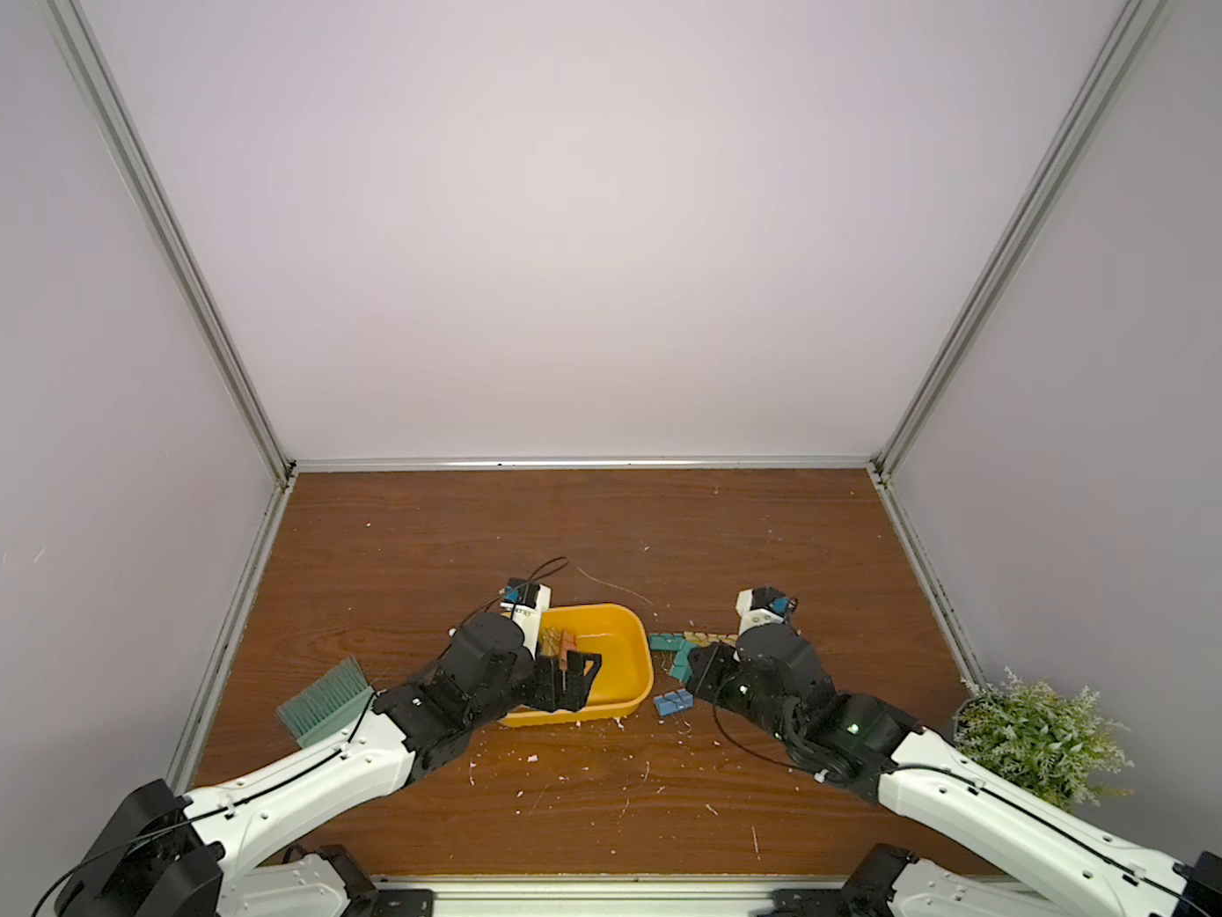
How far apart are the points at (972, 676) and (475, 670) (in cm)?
83.5
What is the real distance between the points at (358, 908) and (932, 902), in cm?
56.1
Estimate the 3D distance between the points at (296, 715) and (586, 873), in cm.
45.4
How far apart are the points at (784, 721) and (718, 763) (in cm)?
32.5
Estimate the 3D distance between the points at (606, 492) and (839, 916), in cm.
72.8
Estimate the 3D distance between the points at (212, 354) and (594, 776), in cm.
88.8
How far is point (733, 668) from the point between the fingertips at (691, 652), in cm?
10.7
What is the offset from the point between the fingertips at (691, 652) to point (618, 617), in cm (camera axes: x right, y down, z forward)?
-8.0, -2.6, 12.8
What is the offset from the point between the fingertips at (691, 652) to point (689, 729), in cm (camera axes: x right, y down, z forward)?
1.7, 12.6, 9.0
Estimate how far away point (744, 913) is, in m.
0.768
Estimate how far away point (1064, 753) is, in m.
0.689
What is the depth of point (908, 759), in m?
0.525
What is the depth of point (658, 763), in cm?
86.9
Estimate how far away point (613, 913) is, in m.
0.763
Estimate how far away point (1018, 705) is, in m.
0.751
